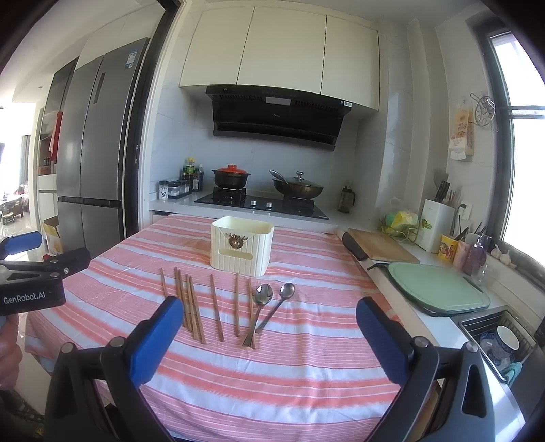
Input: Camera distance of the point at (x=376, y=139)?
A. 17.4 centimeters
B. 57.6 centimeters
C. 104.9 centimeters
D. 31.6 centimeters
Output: C.
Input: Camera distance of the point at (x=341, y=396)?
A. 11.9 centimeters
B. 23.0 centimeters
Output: B.
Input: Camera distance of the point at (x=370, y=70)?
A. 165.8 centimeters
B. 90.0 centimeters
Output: B.
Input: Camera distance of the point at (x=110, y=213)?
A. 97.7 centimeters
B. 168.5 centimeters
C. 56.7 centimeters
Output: A.
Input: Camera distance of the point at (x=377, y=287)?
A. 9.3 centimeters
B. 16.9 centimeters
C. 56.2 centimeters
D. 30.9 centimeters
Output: C.
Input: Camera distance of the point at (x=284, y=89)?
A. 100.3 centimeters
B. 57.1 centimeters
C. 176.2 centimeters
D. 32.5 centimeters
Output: A.
